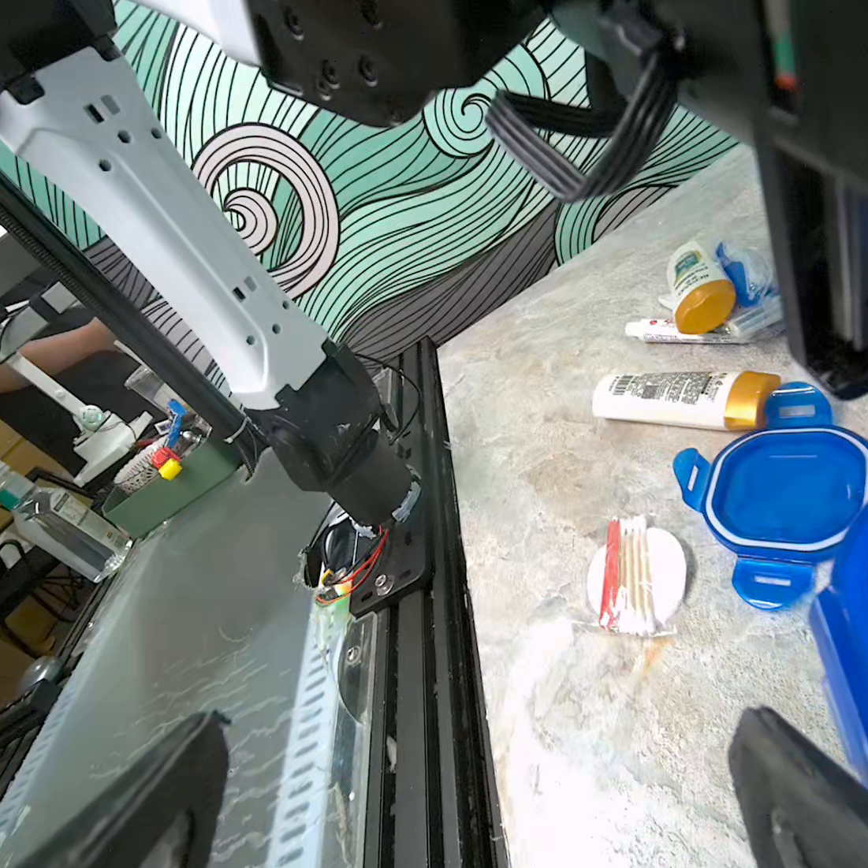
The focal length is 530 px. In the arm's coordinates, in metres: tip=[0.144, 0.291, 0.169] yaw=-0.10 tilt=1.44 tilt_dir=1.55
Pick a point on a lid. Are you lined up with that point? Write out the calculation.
Lid: pixel (782, 492)
Where the gripper would land if it went straight down: below the image
Error right in the image ~ 0.101 m
Error up in the image ~ 0.173 m
Image right, in the arm's axes = (cos(yaw), sin(yaw)) = (cos(-0.10), sin(-0.10)) = (0.995, -0.100)
Image up, in the arm's axes = (-sin(yaw), cos(yaw)) = (0.100, 0.995)
Move = error right * image right + error up * image up = 0.101 * (0.995, -0.100) + 0.173 * (0.100, 0.995) = (0.118, 0.162) m
Target = tip + move = (0.144, 0.291) + (0.118, 0.162) = (0.262, 0.453) m
Distance to move = sqrt(0.118**2 + 0.162**2) = 0.200 m
Lined up (within 0.02 m)? 0.200 >= 0.02, so no
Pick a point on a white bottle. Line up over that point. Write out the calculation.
White bottle: pixel (693, 400)
Where the gripper would land if it went straight down: below the image
Error right in the image ~ 0.083 m
Error up in the image ~ 0.246 m
Image right, in the arm's axes = (cos(yaw), sin(yaw)) = (cos(-0.10), sin(-0.10)) = (0.995, -0.100)
Image up, in the arm's axes = (-sin(yaw), cos(yaw)) = (0.100, 0.995)
Move = error right * image right + error up * image up = 0.083 * (0.995, -0.100) + 0.246 * (0.100, 0.995) = (0.107, 0.236) m
Target = tip + move = (0.144, 0.291) + (0.107, 0.236) = (0.251, 0.527) m
Distance to move = sqrt(0.107**2 + 0.236**2) = 0.259 m
Lined up to begin with (within 0.02 m)? 0.259 >= 0.02, so no
